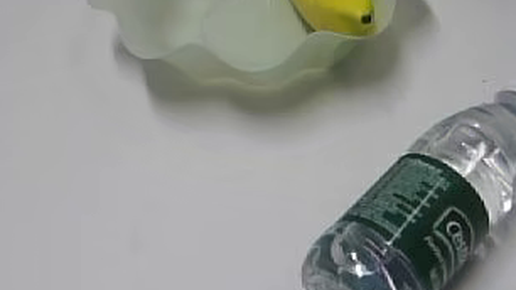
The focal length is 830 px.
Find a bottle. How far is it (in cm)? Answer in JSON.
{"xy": [380, 265], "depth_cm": 36.7}
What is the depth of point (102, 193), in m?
0.481
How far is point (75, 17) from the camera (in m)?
0.600
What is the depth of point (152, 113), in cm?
52.3
